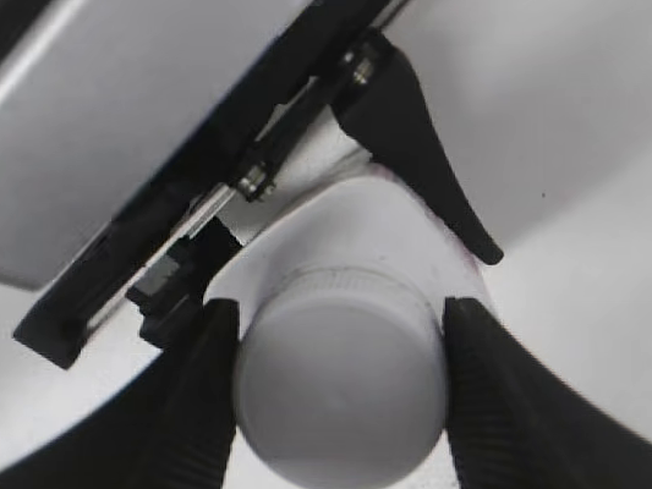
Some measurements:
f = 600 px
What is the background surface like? Plain and pale, whitish-grey.
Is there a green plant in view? No, there isn't one.
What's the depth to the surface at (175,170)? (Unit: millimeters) 129 mm
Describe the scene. A smooth, rounded, pale grey object sits at the bottom center between two dark gripper fingers. Behind it is a whitish piece with rounded corners, next to a black hinged mechanism with small metal fasteners. A large grey panel with a black edge fills the upper left, and the rest is a plain pale surface.
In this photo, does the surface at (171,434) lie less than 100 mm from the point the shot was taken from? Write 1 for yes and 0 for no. 1
